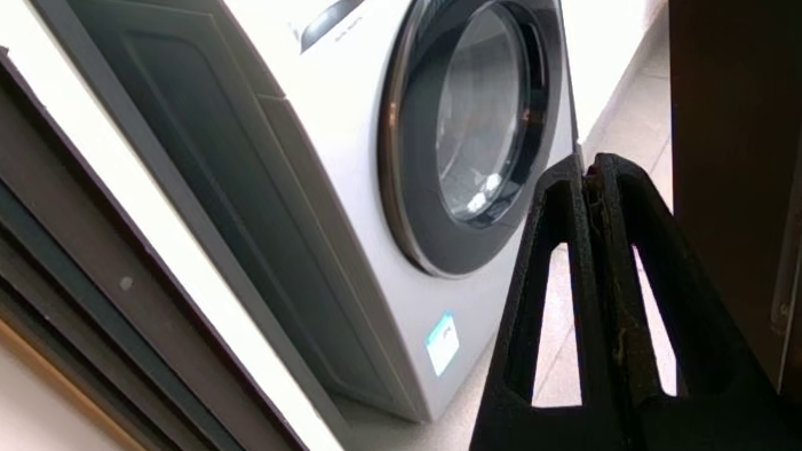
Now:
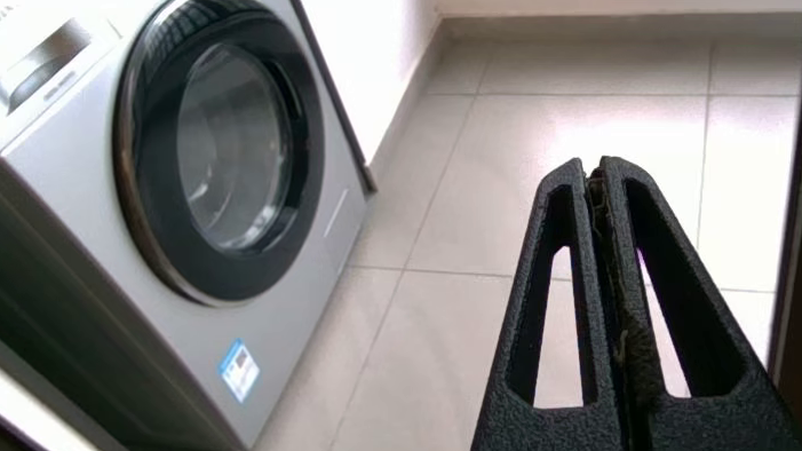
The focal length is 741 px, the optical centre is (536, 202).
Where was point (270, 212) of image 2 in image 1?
[495, 183]
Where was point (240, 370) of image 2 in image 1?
[444, 342]
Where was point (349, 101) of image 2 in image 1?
[579, 73]
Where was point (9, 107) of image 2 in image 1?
[302, 46]
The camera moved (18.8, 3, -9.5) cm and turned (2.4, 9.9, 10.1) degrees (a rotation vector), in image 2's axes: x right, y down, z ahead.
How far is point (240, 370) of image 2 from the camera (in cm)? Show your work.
Match in image 1: (444, 342)
Lens distortion: small
Without the rotation = (444, 342) rotated by (-2.4, -9.9, -10.1) degrees = (339, 406)
Shift in x = 339 - 240 = 99 px
Pixels from centre = 339 - 536 = -197 px
Depth = (focal length * move right - pixels from centre * move ahead) / shift = (741 * 18.8 - (-197) * (-9.5)) / 99 = (13930.8 - 1871.5) / 99 = 12059.3 / 99 = 121.8 cm
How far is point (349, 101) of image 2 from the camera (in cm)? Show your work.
Match in image 1: (579, 73)
Lens distortion: small
Without the rotation = (579, 73) rotated by (-2.4, -9.9, -10.1) degrees = (431, 110)
Shift in x = 431 - 349 = 82 px
Pixels from centre = 431 - 536 = -105 px
Depth = (focal length * move right - pixels from centre * move ahead) / shift = (741 * 18.8 - (-105) * (-9.5)) / 82 = (13930.8 - 997.5) / 82 = 12933.3 / 82 = 157.7 cm
